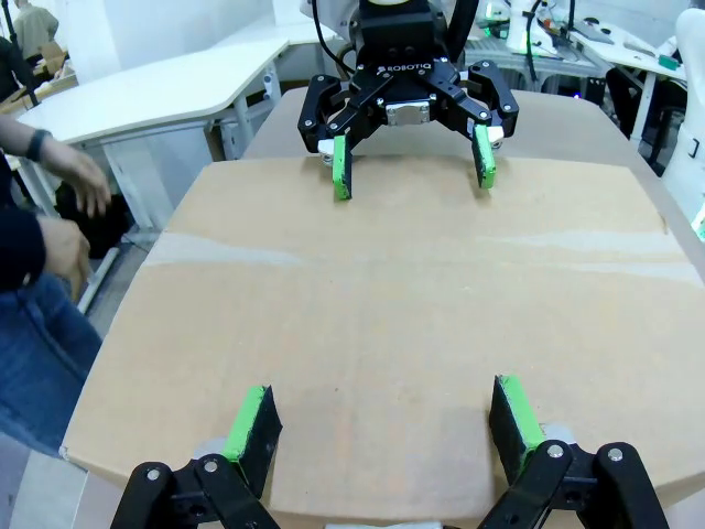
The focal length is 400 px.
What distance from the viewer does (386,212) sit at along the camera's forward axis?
9.49 inches

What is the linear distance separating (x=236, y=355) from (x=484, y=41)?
68.04 inches

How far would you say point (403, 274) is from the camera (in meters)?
0.20

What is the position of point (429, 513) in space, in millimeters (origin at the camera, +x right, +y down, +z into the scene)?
(28, 87, 124)

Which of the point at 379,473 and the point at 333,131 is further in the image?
the point at 333,131

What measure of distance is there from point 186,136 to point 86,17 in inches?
30.09

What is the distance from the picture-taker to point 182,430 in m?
0.15

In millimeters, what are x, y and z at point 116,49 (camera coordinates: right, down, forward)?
(-882, -827, 1147)

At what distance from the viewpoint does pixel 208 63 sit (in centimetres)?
94.9

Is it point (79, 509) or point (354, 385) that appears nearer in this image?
point (354, 385)

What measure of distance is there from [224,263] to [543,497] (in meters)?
0.19

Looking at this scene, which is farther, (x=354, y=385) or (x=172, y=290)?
(x=172, y=290)

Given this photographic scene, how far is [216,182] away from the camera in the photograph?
28.5cm

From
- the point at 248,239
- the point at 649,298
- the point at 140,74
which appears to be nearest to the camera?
the point at 649,298

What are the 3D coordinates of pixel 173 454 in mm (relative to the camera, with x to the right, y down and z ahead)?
(-74, 76, 142)

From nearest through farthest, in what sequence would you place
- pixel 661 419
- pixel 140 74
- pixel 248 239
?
pixel 661 419, pixel 248 239, pixel 140 74

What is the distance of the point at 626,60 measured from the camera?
3.811ft

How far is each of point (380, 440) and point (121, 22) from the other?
5.461 feet

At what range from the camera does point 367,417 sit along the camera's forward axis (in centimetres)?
15.0

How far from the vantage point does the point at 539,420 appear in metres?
0.14

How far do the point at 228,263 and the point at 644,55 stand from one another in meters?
1.99

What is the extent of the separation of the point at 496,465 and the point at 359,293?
0.336 feet

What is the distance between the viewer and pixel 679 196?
516 mm
